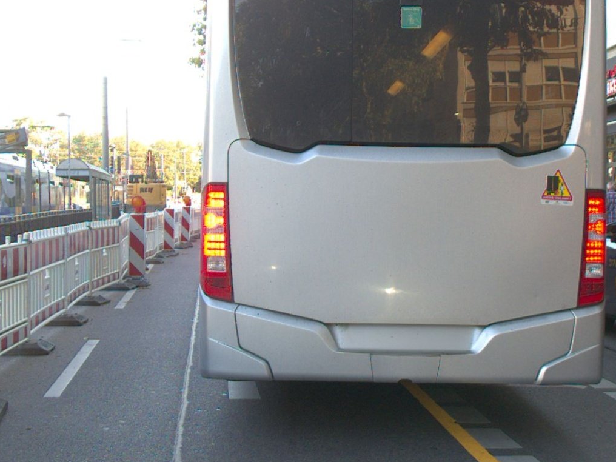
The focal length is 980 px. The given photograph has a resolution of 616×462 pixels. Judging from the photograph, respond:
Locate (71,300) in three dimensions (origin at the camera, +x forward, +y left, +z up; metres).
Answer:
(11.84, 2.85, -0.79)

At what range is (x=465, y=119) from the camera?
5.87m

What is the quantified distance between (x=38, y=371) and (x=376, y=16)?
4.47m

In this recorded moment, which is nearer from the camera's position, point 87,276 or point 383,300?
point 383,300

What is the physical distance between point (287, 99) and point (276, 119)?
0.46 feet

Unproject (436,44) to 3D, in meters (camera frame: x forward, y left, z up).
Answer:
(5.84, -0.77, 1.07)

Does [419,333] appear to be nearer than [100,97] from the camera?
Yes

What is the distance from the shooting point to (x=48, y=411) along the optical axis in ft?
22.3

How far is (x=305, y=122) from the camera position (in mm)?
5836

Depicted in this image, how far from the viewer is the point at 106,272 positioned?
14926mm

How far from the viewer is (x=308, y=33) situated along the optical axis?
19.1ft

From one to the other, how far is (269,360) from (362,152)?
4.29ft

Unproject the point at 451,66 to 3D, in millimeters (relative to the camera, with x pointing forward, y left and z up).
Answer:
(5874, -870, 942)

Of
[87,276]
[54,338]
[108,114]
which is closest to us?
[54,338]

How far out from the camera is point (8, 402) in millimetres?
6852

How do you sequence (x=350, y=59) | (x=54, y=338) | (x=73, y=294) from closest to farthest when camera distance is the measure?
(x=350, y=59) < (x=54, y=338) < (x=73, y=294)

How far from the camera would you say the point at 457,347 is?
19.2 ft

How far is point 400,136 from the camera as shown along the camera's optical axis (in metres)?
5.84

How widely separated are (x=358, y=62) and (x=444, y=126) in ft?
2.07

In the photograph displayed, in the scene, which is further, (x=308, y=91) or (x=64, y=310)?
(x=64, y=310)

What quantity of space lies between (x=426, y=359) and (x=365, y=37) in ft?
6.13

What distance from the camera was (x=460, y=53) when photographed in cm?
586

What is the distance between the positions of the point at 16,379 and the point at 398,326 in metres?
3.80
